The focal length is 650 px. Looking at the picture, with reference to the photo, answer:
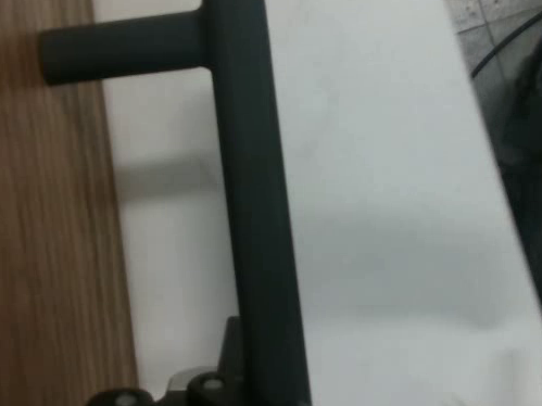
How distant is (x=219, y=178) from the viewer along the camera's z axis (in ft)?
0.754

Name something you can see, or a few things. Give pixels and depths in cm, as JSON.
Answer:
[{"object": "white counter", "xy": [395, 207], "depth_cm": 22.6}, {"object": "black bar handle", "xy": [254, 197], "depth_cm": 12.3}]

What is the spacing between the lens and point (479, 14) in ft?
2.539

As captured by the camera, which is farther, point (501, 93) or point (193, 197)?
point (501, 93)

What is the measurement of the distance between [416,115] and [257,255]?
0.122 metres

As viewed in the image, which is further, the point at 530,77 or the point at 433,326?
the point at 530,77

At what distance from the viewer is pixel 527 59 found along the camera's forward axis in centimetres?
76.0

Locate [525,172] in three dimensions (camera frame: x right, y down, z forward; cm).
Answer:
(25.2, -3.1, 65.0)

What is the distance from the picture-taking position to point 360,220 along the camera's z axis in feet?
0.743

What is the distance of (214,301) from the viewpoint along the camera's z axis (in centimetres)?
22.8

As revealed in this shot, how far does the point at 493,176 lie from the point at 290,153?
0.069 meters

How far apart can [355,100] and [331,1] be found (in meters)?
0.035

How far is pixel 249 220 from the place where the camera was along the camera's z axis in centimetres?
12.3

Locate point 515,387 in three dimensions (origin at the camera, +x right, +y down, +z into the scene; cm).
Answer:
(8.3, 6.2, 22.1)

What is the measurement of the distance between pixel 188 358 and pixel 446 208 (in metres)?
0.103

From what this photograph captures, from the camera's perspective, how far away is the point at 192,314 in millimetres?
229

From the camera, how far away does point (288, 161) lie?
228 millimetres

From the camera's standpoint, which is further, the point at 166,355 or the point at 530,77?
the point at 530,77
